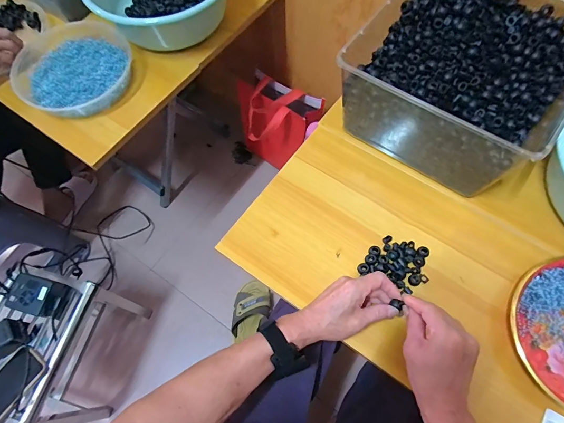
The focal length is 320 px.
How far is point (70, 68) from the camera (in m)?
0.633
